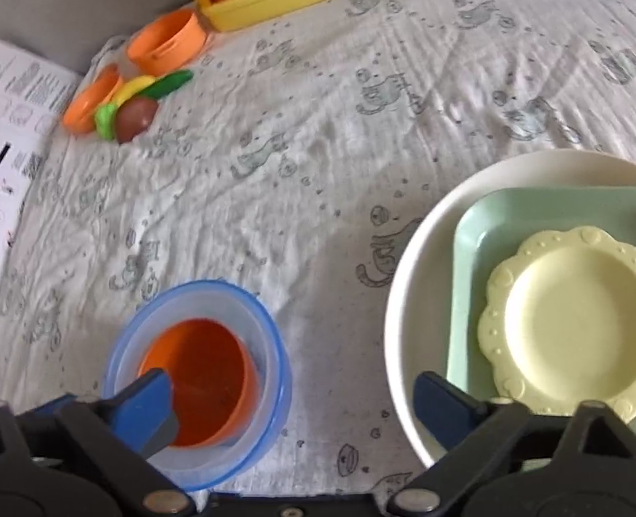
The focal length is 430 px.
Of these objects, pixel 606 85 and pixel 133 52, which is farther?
pixel 133 52

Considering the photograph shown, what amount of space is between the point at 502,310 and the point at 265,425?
11.7cm

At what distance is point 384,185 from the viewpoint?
0.840 ft

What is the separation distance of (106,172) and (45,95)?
356 mm

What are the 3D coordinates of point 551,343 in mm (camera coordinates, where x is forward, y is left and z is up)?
(172, -107, -38)

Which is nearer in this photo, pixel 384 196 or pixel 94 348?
pixel 384 196

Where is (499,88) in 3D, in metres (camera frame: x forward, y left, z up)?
(0.263, -0.127, 0.119)

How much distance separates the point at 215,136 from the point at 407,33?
18.5 cm

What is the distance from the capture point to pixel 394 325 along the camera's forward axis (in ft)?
0.639

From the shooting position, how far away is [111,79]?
458 millimetres

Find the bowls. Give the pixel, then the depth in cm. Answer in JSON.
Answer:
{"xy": [199, 370], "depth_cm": 17.8}

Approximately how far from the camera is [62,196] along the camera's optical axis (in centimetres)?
39.9

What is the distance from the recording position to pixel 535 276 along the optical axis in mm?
186

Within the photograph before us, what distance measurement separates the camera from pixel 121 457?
6.3 cm

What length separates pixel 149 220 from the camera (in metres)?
0.316

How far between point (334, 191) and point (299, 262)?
5.2cm

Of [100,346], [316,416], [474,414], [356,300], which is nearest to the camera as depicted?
[474,414]

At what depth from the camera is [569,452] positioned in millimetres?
62
